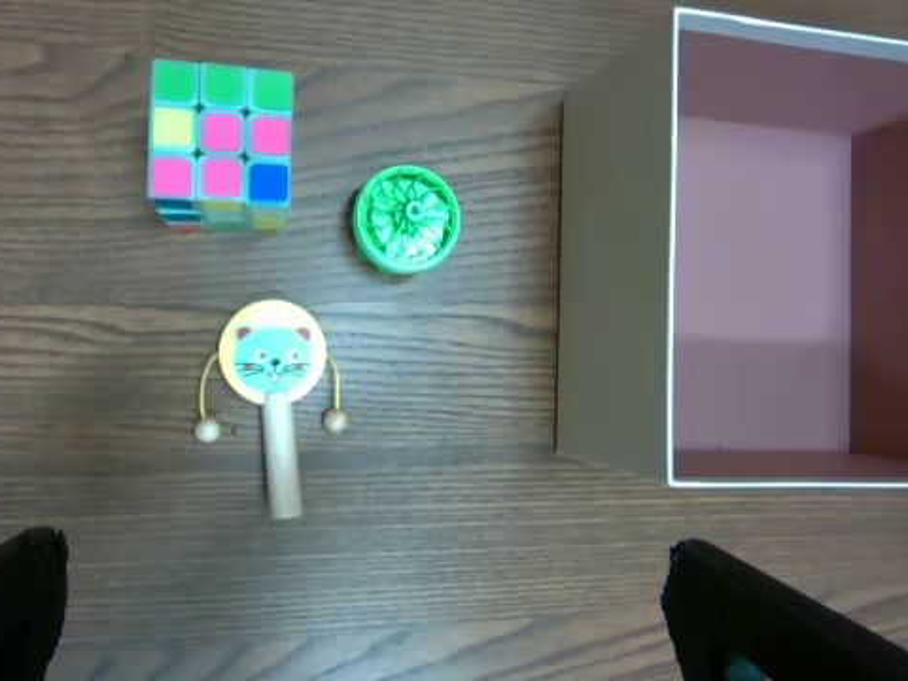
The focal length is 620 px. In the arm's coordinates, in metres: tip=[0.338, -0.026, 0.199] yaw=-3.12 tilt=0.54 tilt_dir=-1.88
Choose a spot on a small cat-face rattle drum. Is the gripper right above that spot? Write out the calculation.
Small cat-face rattle drum: at (273, 358)
Spot straight below the gripper: (287, 433)
Gap right in the image ≈ -0.007 m
Gap up in the image ≈ 0.035 m
Image right, in the arm's axes = (cos(yaw), sin(yaw)) = (cos(-3.12), sin(-3.12)) = (-1.000, -0.022)
Image up, in the arm's axes = (-sin(yaw), cos(yaw)) = (0.022, -1.000)
Move = gap right · image right + gap up · image up = -0.007 · (-1.000, -0.022) + 0.035 · (0.022, -1.000) = (0.008, -0.035) m
Target = tip + move = (0.338, -0.026) + (0.008, -0.035) = (0.346, -0.061) m
Distance to move = √(0.008² + (-0.035)²) = 0.036 m
Lined up (within 0.02 m)? 0.036 ≥ 0.02, so no
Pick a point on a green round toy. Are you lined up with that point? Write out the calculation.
Green round toy: at (407, 207)
Spot straight below the gripper: (287, 433)
Gap right in the image ≈ 0.054 m
Gap up in the image ≈ 0.109 m
Image right, in the arm's axes = (cos(yaw), sin(yaw)) = (cos(-3.12), sin(-3.12)) = (-1.000, -0.022)
Image up, in the arm's axes = (-sin(yaw), cos(yaw)) = (0.022, -1.000)
Move = gap right · image right + gap up · image up = 0.054 · (-1.000, -0.022) + 0.109 · (0.022, -1.000) = (-0.052, -0.110) m
Target = tip + move = (0.338, -0.026) + (-0.052, -0.110) = (0.286, -0.136) m
Distance to move = √((-0.052)² + (-0.110)²) = 0.122 m
Lined up (within 0.02 m)? 0.122 ≥ 0.02, so no
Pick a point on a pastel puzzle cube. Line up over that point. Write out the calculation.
Pastel puzzle cube: at (222, 106)
Spot straight below the gripper: (287, 433)
Gap right in the image ≈ -0.031 m
Gap up in the image ≈ 0.136 m
Image right, in the arm's axes = (cos(yaw), sin(yaw)) = (cos(-3.12), sin(-3.12)) = (-1.000, -0.022)
Image up, in the arm's axes = (-sin(yaw), cos(yaw)) = (0.022, -1.000)
Move = gap right · image right + gap up · image up = -0.031 · (-1.000, -0.022) + 0.136 · (0.022, -1.000) = (0.034, -0.135) m
Target = tip + move = (0.338, -0.026) + (0.034, -0.135) = (0.372, -0.161) m
Distance to move = √(0.034² + (-0.135)²) = 0.139 m
Lined up already (within 0.02 m)? 0.139 ≥ 0.02, so no
